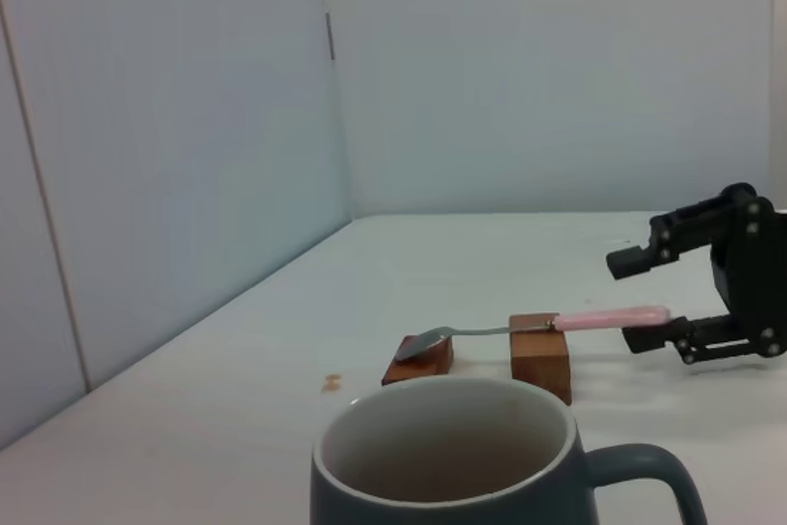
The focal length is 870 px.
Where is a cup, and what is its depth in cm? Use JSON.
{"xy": [445, 524], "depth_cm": 21.6}
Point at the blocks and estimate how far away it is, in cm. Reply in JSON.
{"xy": [541, 355], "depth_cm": 46.3}
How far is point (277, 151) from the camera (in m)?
0.799
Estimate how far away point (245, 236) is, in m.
0.752
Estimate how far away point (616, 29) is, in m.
0.807
